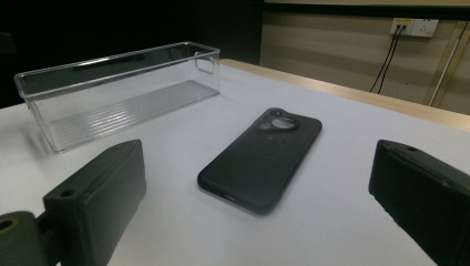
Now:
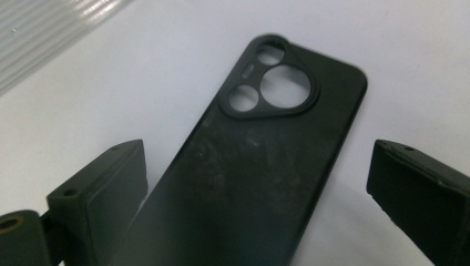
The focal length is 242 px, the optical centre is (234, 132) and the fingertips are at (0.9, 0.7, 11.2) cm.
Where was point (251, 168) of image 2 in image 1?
[269, 145]
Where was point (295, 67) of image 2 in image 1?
[287, 117]
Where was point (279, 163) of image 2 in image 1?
[282, 143]
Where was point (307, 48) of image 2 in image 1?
[293, 112]
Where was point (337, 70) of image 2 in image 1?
[307, 118]
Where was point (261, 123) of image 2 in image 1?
[273, 132]
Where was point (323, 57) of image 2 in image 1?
[300, 115]
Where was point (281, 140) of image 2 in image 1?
[283, 137]
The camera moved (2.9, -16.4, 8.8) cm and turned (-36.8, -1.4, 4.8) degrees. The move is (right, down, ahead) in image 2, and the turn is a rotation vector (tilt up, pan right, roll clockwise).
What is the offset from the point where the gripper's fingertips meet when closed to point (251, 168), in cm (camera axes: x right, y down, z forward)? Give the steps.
Match in image 1: (269, 145)
Lens distortion: small
Without the rotation = (269, 145) rotated by (36.8, 1.4, -4.8) degrees = (277, -34)
Disparity in y = -34 − 168 = -202 px
Pixels from centre = -34 − 132 = -166 px
Depth = (focal length × move down − pixels from centre × move ahead) ÷ disparity = (242 × (-16.4) − (-166) × 8.8) ÷ (-202) = (-3968.8 − (-1460.8)) ÷ (-202) = -2508 ÷ (-202) = 12.4 cm
Right of the camera = (x − centre x) × depth ÷ focal length = (251 − 234) × 12.4 ÷ 242 = 0.9 cm
Down from the camera = (y − centre y) × depth ÷ focal length = (168 − 132) × 12.4 ÷ 242 = 1.8 cm
From the fingertips = (right, down, depth) − fingertips = (0.9, 1.8, 12.4) − (0.9, 0.7, 11.2) = (0.0, 1.1, 1.2) cm
Between the fingers? maybe
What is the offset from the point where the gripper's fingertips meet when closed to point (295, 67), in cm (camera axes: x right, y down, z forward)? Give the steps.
Match in image 1: (287, 117)
Lens distortion: small
Without the rotation = (287, 117) rotated by (36.8, 1.4, -4.8) degrees = (301, -81)
Disparity in y = -81 − 67 = -148 px
Pixels from centre = -81 − 132 = -213 px
Depth = (focal length × move down − pixels from centre × move ahead) ÷ disparity = (242 × (-16.4) − (-213) × 8.8) ÷ (-148) = (-3968.8 − (-1874.4)) ÷ (-148) = -2094.4 ÷ (-148) = 14.2 cm
Right of the camera = (x − centre x) × depth ÷ focal length = (295 − 234) × 14.2 ÷ 242 = 3.6 cm
Down from the camera = (y − centre y) × depth ÷ focal length = (67 − 132) × 14.2 ÷ 242 = -3.8 cm
From the fingertips = (right, down, depth) − fingertips = (3.6, -3.8, 14.2) − (0.9, 0.7, 11.2) = (2.7, -4.5, 3.0) cm
Between the fingers? no
